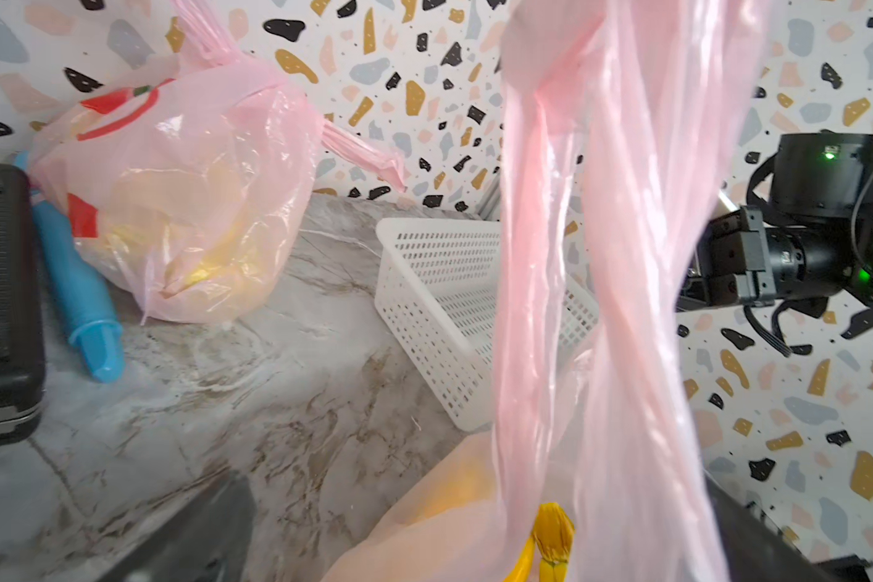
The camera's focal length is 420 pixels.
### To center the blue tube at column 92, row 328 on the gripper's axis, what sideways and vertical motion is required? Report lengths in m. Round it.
0.26 meters left; 0.09 meters down

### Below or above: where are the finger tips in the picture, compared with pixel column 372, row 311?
below

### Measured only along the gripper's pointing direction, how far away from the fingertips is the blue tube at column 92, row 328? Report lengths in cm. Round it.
about 18 centimeters

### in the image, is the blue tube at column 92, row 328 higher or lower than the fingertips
higher

